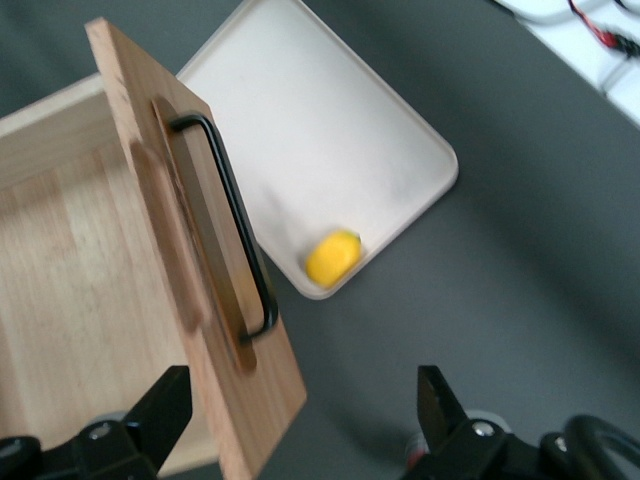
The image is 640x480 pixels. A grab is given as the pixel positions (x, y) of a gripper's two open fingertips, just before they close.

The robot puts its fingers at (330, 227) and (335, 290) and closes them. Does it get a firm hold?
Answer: Yes

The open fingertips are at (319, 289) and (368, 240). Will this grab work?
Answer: Yes

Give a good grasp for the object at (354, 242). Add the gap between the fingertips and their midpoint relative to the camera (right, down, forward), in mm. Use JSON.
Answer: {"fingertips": [[317, 238], [356, 277]], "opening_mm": 71, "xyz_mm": [16, 23, 503]}

